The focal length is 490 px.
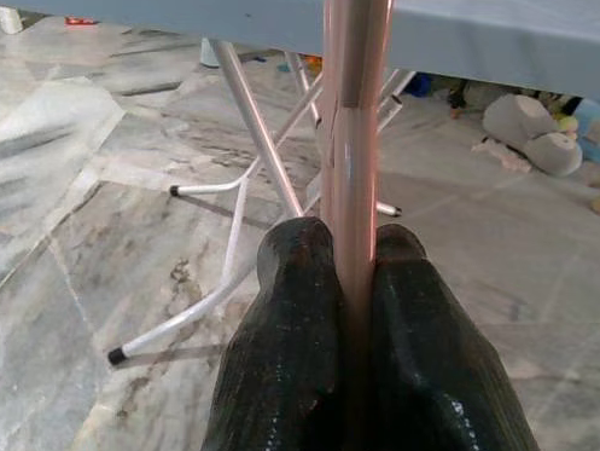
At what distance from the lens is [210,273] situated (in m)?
1.116

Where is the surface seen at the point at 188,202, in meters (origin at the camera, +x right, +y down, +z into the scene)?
(-0.288, -0.059, 1.285)

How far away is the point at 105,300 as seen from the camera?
102.4 centimetres

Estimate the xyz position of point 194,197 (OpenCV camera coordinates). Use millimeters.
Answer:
(-276, -72, 1301)

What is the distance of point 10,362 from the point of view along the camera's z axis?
2.947ft

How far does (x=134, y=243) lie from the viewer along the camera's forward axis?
1.151 metres

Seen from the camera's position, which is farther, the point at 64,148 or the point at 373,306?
the point at 64,148

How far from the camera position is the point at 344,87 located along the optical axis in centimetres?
7.3

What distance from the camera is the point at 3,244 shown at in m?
1.099

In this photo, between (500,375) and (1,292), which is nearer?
(500,375)

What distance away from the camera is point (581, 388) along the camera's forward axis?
1.022m

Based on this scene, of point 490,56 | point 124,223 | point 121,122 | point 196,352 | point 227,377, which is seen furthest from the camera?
point 121,122

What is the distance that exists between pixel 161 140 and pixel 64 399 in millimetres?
827

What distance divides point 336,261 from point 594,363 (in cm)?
122.6

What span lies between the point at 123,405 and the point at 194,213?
0.526m

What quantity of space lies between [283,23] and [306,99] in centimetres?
62.0

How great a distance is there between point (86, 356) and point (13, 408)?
142 mm

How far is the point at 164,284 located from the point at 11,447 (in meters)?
0.407

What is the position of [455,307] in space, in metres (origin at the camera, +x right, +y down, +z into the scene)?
(0.021, 0.011, 0.067)

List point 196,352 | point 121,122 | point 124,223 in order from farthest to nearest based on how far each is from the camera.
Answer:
point 121,122 > point 124,223 > point 196,352

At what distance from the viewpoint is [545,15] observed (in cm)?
37.5

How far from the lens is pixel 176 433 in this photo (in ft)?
2.771
